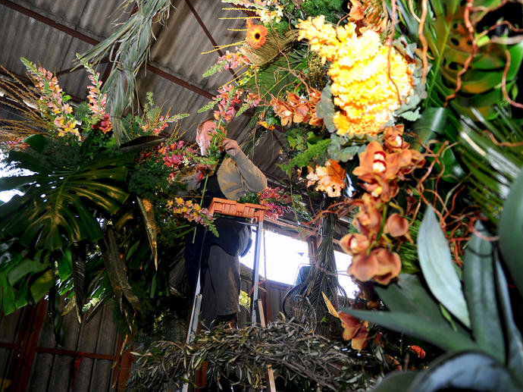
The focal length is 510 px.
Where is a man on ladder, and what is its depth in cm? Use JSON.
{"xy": [229, 230], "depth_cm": 388.9}
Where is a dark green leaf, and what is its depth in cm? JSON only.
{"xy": [483, 294], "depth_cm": 132.5}
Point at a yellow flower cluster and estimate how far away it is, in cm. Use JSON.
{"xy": [359, 74], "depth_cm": 163.3}
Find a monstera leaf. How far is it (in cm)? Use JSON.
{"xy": [61, 201], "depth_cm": 265.4}
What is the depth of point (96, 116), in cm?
331.1
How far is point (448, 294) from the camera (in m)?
1.376
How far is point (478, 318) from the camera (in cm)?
131.3
